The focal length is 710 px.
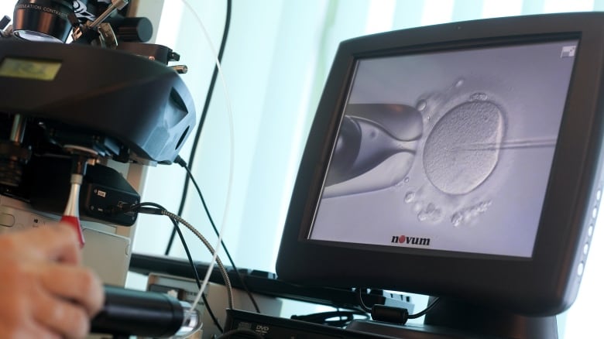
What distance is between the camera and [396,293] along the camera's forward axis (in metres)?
1.20

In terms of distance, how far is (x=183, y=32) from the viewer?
184cm

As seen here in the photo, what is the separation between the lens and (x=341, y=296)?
115 centimetres

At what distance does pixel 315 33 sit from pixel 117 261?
96 cm

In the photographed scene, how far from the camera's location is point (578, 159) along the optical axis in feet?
2.50

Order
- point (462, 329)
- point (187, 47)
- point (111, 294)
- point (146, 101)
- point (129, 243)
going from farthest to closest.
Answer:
point (187, 47)
point (129, 243)
point (462, 329)
point (146, 101)
point (111, 294)

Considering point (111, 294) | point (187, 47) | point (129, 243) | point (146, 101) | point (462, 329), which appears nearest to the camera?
point (111, 294)

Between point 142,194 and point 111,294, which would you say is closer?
point 111,294

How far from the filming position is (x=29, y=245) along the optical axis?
451mm

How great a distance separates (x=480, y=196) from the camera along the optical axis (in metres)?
0.82

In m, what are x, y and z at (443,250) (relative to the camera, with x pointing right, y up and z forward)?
(0.16, -0.09, 0.82)

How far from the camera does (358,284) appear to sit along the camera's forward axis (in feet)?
2.88

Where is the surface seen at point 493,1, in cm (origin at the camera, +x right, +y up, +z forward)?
(41, 36, 153)

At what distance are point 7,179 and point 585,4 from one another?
115cm

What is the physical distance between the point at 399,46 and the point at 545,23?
0.20 m

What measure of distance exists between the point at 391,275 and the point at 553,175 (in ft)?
0.72

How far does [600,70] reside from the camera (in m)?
0.79

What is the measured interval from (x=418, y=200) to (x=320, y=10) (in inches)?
40.0

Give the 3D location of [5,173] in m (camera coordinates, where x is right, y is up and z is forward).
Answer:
(-0.32, 0.00, 0.77)

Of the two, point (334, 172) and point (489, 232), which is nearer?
point (489, 232)

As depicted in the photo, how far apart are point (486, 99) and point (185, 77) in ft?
3.61

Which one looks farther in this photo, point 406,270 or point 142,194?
point 142,194

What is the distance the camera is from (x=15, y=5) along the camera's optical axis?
3.21 ft
